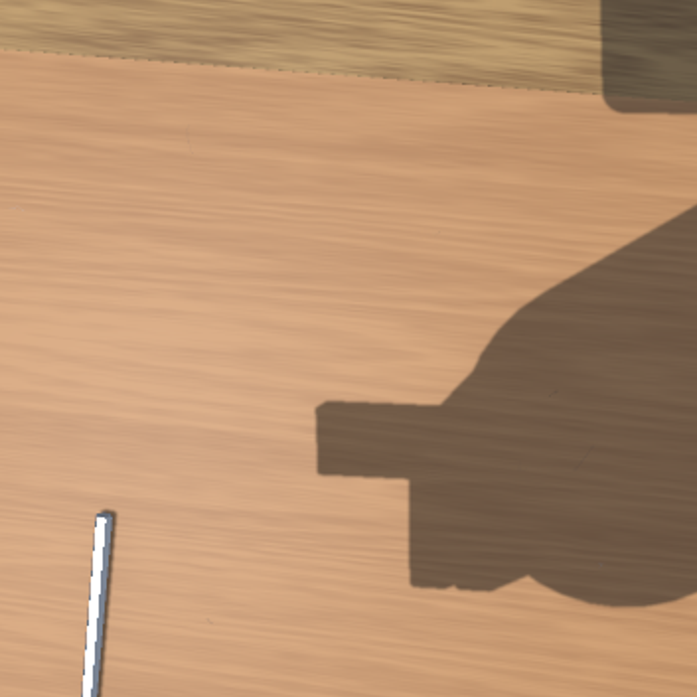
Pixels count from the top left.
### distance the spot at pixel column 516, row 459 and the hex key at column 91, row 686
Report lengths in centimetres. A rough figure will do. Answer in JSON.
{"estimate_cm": 11}

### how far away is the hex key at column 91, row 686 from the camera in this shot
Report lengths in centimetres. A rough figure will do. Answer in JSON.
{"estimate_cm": 16}

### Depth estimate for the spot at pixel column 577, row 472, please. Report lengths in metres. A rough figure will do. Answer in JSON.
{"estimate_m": 0.15}

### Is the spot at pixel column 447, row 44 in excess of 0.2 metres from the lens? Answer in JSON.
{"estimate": false}

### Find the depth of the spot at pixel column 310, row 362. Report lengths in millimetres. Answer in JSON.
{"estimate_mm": 153}

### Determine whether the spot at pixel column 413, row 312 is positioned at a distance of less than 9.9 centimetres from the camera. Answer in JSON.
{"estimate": false}

